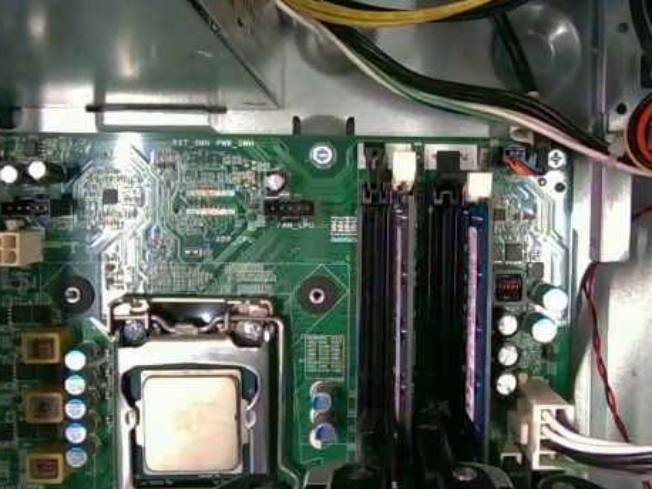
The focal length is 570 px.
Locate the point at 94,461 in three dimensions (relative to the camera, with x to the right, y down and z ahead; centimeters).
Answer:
(-7.2, 6.7, 18.4)

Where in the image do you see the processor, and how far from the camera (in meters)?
[191, 424], 0.177 meters

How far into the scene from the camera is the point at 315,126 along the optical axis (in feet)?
0.593

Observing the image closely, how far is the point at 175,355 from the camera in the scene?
0.577 feet

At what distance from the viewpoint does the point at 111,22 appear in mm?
86

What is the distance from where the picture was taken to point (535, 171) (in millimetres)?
162

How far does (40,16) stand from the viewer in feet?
0.276

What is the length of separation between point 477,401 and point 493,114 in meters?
0.083

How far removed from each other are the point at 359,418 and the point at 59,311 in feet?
0.321

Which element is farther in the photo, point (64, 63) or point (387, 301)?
point (387, 301)

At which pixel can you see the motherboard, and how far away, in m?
(200,221), 0.177 m

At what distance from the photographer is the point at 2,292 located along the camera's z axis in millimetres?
181

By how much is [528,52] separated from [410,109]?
44mm

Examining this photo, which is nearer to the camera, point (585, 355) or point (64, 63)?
point (64, 63)

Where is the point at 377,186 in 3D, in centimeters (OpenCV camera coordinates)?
(1.6, -1.8, 16.8)

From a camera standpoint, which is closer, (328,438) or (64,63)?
(64,63)

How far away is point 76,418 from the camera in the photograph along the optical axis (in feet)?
0.585

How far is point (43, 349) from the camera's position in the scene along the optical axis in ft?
0.579

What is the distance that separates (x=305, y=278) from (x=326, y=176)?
0.032 m
